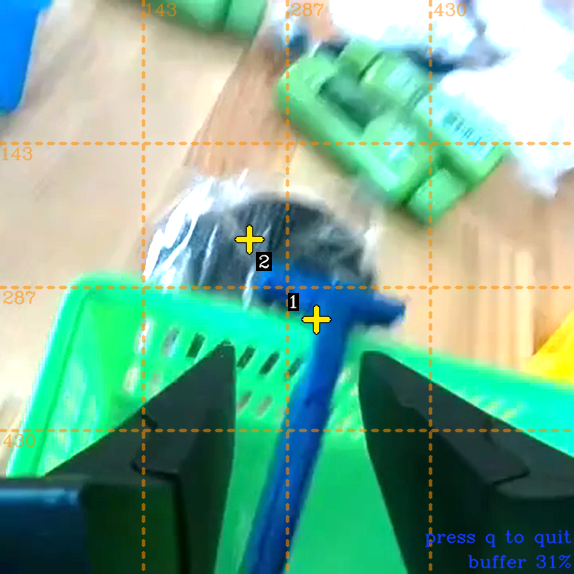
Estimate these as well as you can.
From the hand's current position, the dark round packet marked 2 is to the left.
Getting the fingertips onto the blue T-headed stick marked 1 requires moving 0.007 metres to the right, 0.002 metres up and 0.028 metres forward.
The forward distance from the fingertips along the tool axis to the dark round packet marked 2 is 0.104 metres.
